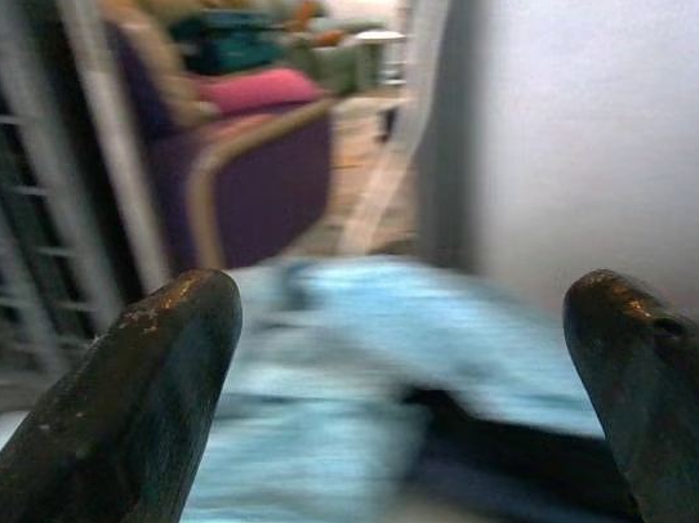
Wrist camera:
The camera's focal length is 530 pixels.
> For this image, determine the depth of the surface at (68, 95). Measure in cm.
94.5
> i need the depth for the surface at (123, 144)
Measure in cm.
103.8
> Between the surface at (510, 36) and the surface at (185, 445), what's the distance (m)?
0.641
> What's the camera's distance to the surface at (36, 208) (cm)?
103.0
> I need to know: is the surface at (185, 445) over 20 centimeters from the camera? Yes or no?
no
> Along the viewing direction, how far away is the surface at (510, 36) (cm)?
60.8
